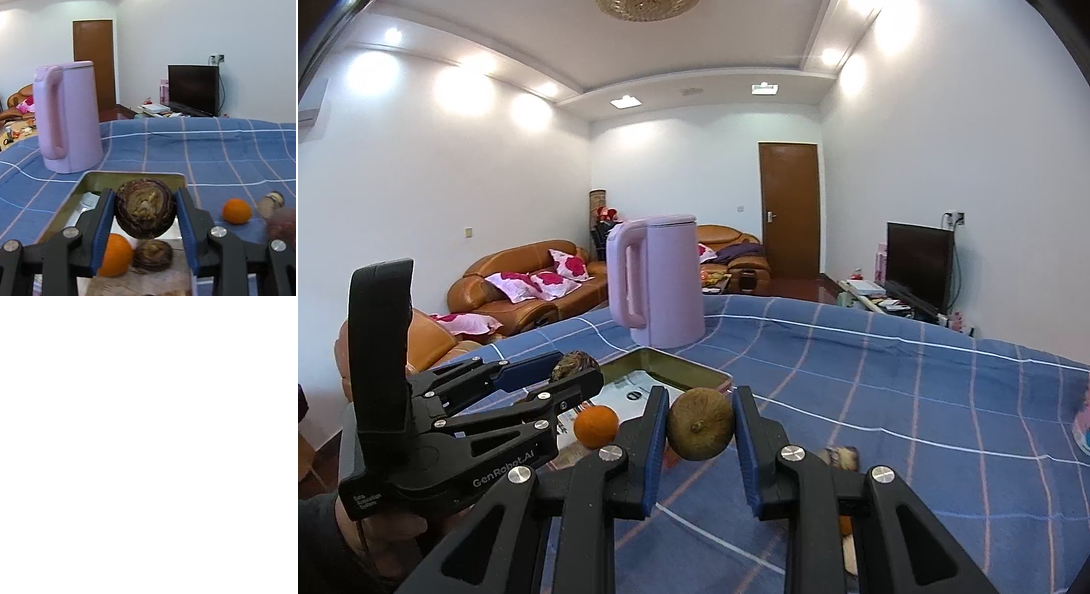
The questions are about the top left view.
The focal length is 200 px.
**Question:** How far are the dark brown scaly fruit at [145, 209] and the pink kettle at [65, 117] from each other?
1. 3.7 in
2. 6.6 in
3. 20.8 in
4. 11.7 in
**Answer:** 4

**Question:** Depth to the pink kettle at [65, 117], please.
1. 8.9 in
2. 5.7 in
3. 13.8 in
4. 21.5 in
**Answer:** 3

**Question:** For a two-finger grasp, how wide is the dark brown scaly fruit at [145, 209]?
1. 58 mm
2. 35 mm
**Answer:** 2

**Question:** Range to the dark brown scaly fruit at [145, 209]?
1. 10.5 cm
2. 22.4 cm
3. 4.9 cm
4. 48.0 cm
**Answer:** 1

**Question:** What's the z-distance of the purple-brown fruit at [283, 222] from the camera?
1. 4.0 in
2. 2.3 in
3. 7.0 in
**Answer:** 3

